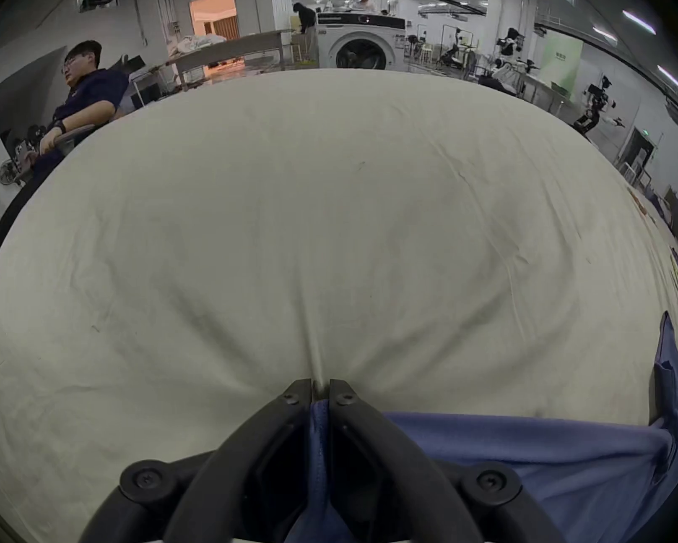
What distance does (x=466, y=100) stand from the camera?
16.43 inches

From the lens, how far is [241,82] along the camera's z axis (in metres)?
0.443

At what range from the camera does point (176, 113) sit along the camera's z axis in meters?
0.375

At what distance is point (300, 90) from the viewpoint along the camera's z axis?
1.285ft

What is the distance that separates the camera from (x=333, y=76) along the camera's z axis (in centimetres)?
43.8

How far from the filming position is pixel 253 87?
40.9 cm

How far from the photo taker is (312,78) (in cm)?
43.2

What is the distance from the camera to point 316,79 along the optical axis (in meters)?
0.427

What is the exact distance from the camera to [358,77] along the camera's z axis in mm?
439
